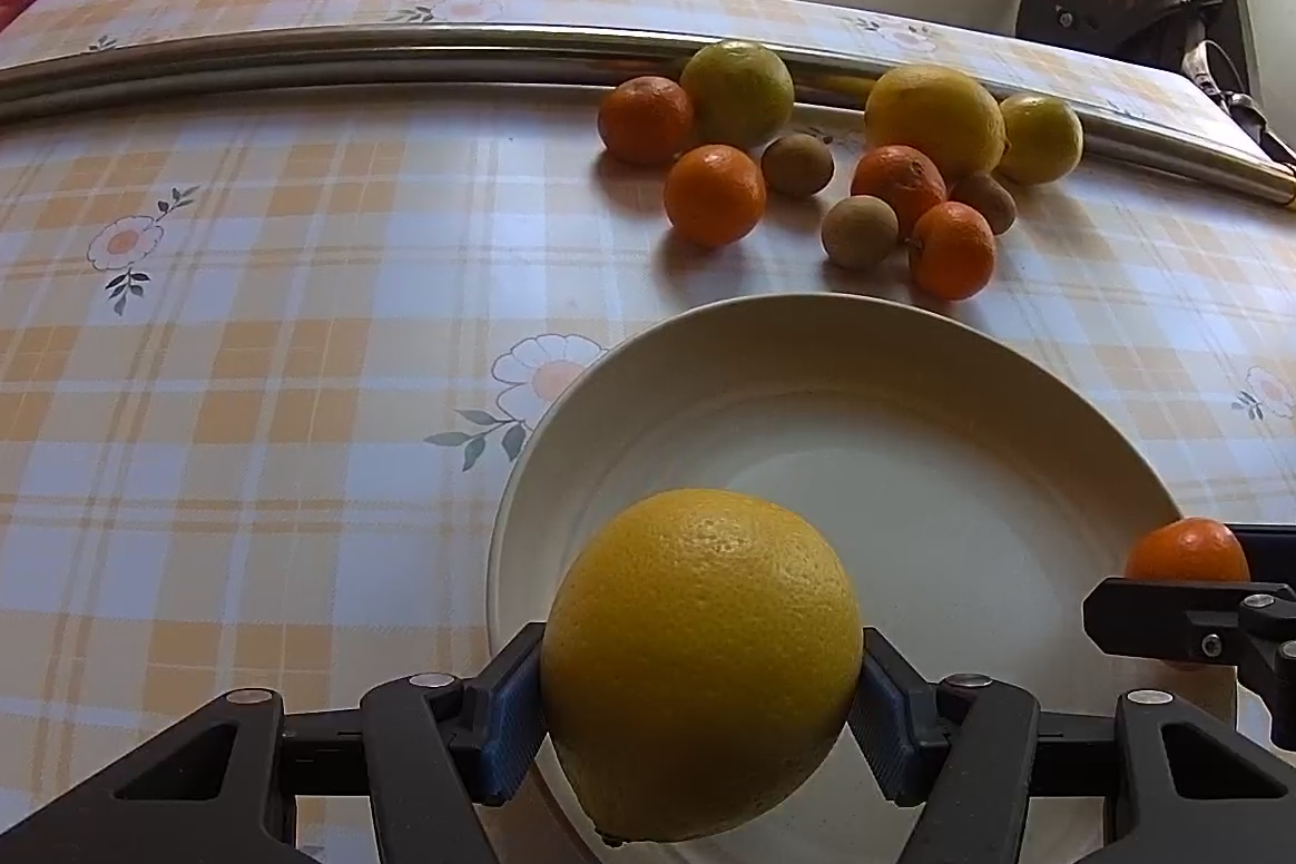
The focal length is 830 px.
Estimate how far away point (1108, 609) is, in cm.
18.2
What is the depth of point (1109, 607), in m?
0.182
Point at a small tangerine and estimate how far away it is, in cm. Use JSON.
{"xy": [1186, 550], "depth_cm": 18.0}
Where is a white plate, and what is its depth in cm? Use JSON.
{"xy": [824, 351], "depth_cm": 24.6}
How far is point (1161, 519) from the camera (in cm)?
22.1
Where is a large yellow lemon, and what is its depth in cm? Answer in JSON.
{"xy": [700, 661], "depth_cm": 11.0}
